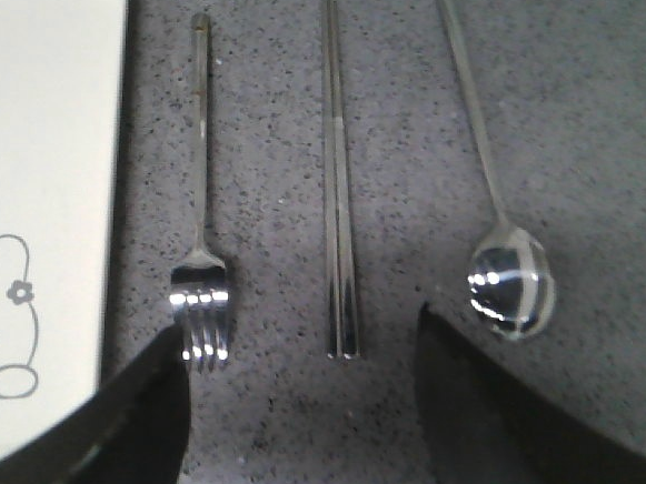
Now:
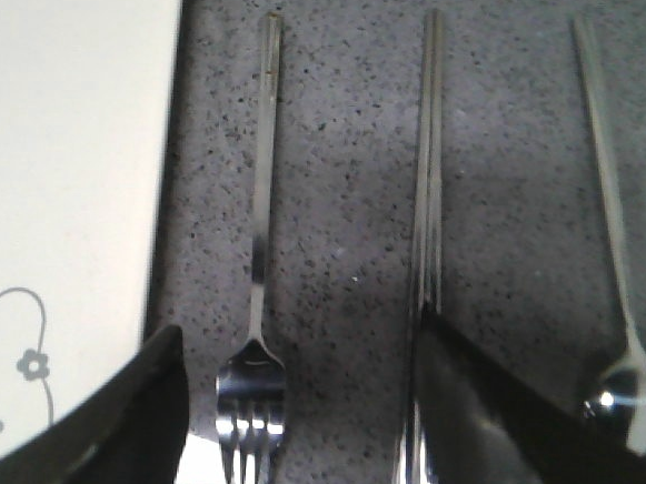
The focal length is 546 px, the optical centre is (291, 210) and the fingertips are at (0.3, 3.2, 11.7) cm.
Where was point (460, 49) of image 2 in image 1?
[351, 25]
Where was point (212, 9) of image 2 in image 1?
[153, 15]
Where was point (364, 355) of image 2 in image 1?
[293, 258]
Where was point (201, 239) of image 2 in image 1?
[154, 184]
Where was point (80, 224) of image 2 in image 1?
[54, 182]
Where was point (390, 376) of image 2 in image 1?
[316, 272]
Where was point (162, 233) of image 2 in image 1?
[122, 183]
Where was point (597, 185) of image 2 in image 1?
[467, 111]
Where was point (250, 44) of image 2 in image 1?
[185, 38]
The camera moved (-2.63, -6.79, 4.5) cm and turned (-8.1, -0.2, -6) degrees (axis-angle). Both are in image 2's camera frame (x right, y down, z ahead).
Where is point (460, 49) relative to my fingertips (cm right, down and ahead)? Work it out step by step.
In image 1: (351, 25)
Lens distortion: small
Corrected for the turn = (351, 25) rotated by (8.1, 0.2, 6) degrees = (381, -58)
Parallax in y = -58 - 49 = -107 px
Pixels from centre = -58 - 210 = -268 px
Depth = (focal length * move down - pixels from centre * move ahead) / parallax = (546 * (-6.79) - (-268) * 4.5) / (-107) = (-3707.34 - (-1206)) / (-107) = -2501.34 / (-107) = 23.4 cm
Right of the camera = (x - centre x) * depth / focal length = (460 - 291) * 23.4 / 546 = 7.2 cm
Down from the camera = (y - centre y) * depth / focal length = (49 - 210) * 23.4 / 546 = -6.9 cm
Offset = (right, down, depth) - fingertips = (7.2, -6.9, 23.4) - (0.3, 3.2, 11.7) = (6.9, -10.1, 11.7) cm
Between the fingers? no
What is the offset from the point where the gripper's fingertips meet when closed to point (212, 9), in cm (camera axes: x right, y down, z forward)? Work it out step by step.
In image 1: (153, 15)
Lens distortion: small
Corrected for the turn = (153, 15) rotated by (8.1, 0.2, 6) degrees = (173, -92)
Parallax in y = -92 - 9 = -101 px
Pixels from centre = -92 - 210 = -302 px
Depth = (focal length * move down - pixels from centre * move ahead) / parallax = (546 * (-6.79) - (-302) * 4.5) / (-101) = (-3707.34 - (-1359)) / (-101) = -2348.34 / (-101) = 23.3 cm
Right of the camera = (x - centre x) * depth / focal length = (212 - 291) * 23.3 / 546 = -3.4 cm
Down from the camera = (y - centre y) * depth / focal length = (9 - 210) * 23.3 / 546 = -8.6 cm
Offset = (right, down, depth) - fingertips = (-3.4, -8.6, 23.3) - (0.3, 3.2, 11.7) = (-3.7, -11.8, 11.6) cm
Between the fingers? no
